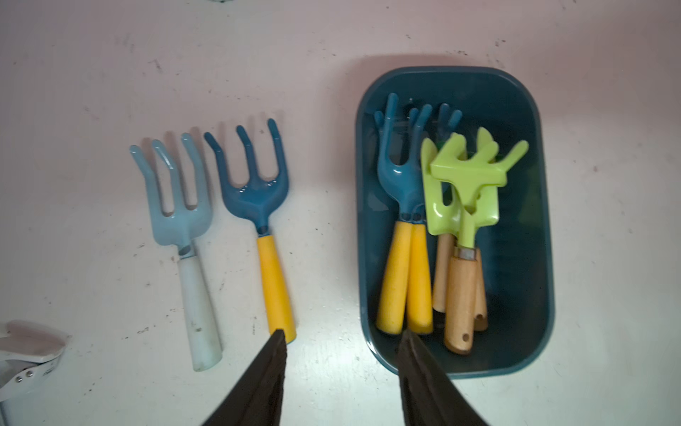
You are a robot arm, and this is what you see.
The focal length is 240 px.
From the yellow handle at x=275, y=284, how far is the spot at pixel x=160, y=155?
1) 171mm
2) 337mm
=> 1
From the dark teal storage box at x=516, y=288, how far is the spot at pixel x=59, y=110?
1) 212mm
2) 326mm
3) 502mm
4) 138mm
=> 3
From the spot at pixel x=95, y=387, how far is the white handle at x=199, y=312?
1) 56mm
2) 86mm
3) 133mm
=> 3
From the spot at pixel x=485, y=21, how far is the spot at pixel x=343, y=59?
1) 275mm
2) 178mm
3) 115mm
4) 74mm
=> 2
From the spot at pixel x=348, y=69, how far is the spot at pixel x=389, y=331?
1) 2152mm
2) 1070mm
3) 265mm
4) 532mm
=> 3
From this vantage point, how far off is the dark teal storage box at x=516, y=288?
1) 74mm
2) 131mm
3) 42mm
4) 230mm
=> 4
